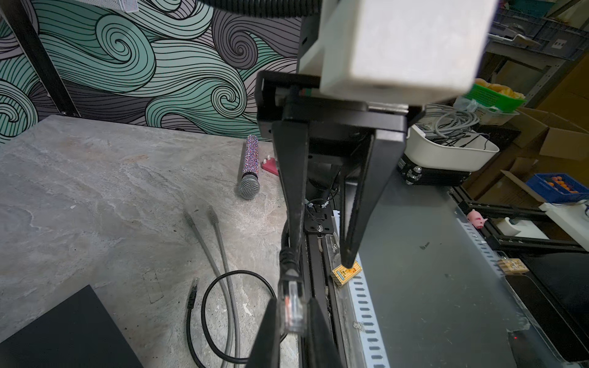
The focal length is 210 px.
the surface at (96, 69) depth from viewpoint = 61.0 centimetres
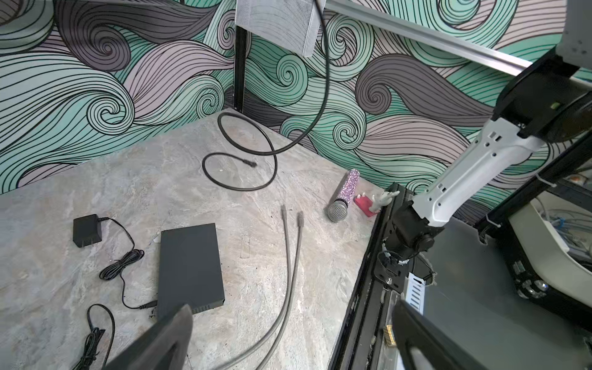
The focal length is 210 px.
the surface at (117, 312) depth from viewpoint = 33.6 centimetres
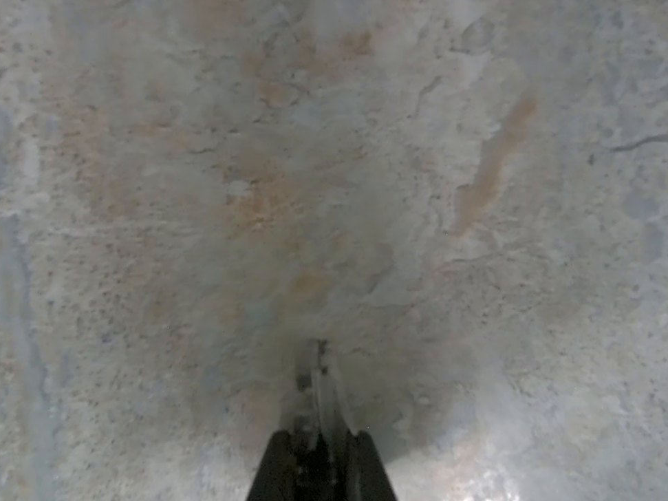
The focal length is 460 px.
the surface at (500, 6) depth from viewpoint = 8.9 centimetres
